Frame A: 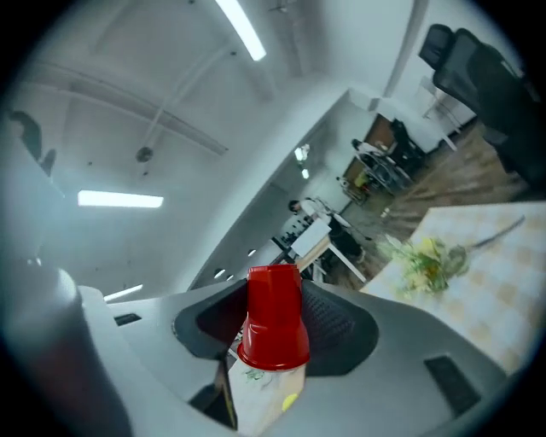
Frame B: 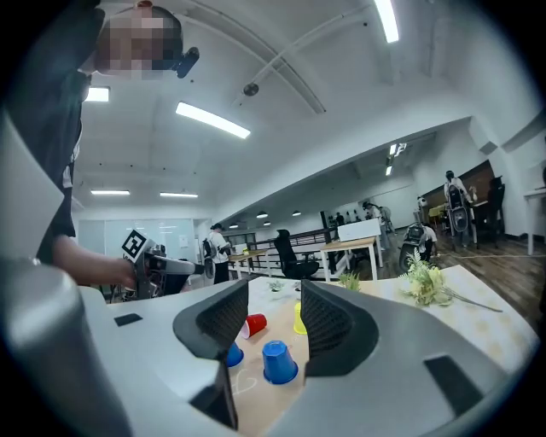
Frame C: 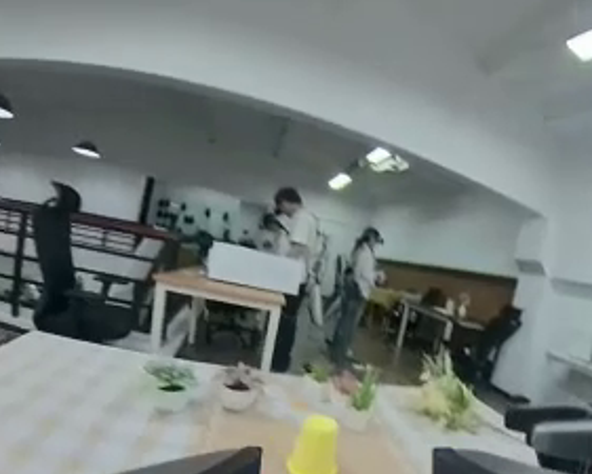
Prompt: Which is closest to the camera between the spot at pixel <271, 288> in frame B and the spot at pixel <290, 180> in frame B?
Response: spot at pixel <271, 288> in frame B

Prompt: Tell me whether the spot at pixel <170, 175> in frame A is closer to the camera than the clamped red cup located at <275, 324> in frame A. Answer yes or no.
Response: No.

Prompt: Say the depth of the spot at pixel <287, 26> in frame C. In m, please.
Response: 2.54

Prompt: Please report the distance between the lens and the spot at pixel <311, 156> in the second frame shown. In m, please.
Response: 2.53

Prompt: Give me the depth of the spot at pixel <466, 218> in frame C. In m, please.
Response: 4.50

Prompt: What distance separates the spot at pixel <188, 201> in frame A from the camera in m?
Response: 2.92

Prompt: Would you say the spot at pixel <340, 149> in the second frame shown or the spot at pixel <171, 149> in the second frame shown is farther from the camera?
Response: spot at pixel <171, 149> in the second frame shown

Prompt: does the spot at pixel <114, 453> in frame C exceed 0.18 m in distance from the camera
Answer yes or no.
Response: Yes.

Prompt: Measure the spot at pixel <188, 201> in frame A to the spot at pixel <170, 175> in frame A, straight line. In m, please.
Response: 0.88

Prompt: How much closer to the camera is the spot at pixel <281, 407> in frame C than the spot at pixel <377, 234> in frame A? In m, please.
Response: 1.42

